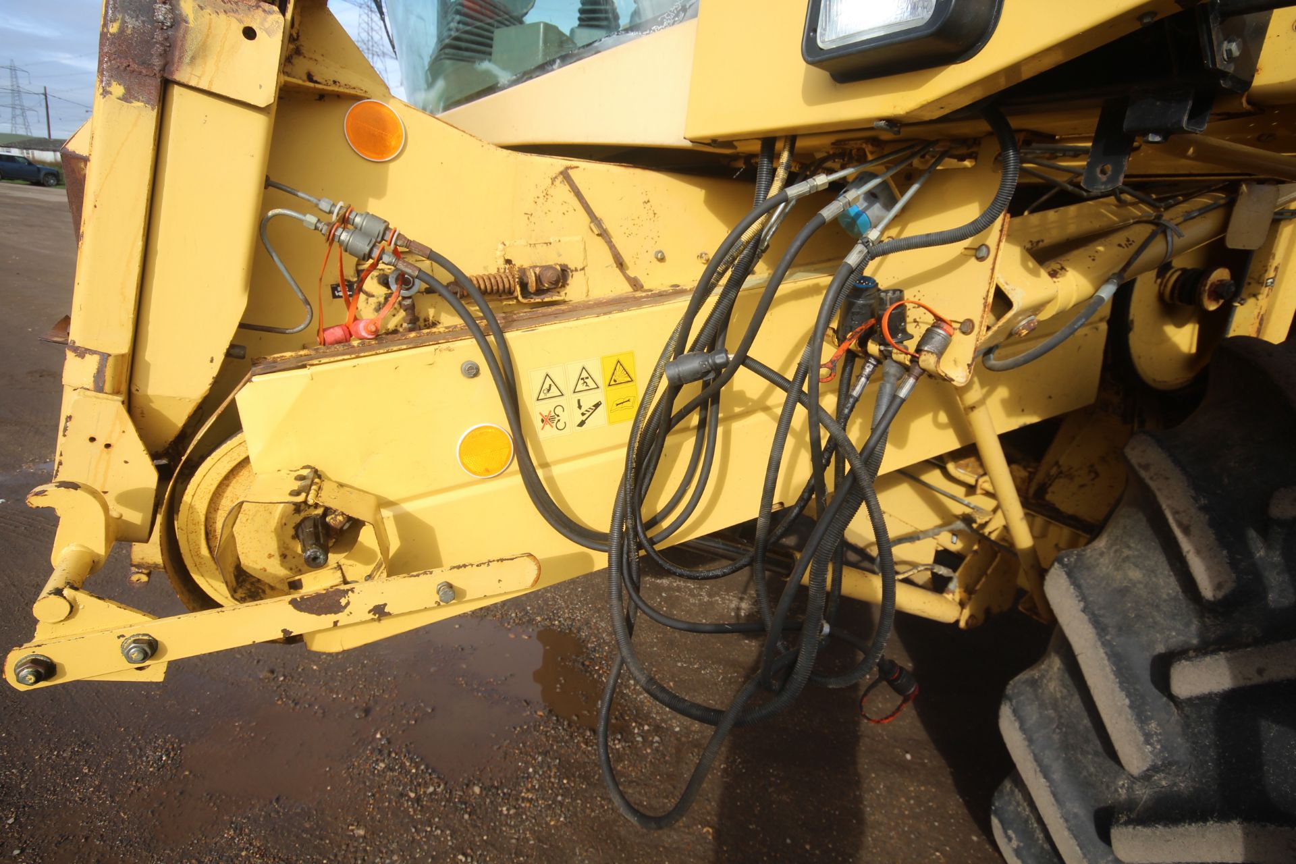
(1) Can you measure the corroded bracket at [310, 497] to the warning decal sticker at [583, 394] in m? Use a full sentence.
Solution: distance from the corroded bracket at [310, 497] to the warning decal sticker at [583, 394] is roughly 0.47 m
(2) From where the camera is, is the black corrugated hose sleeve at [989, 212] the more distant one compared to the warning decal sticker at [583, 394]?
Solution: no
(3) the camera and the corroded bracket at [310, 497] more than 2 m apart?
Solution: no
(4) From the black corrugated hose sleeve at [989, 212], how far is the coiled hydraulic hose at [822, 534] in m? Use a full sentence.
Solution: Between the black corrugated hose sleeve at [989, 212] and the coiled hydraulic hose at [822, 534], the distance is 0.56 m.
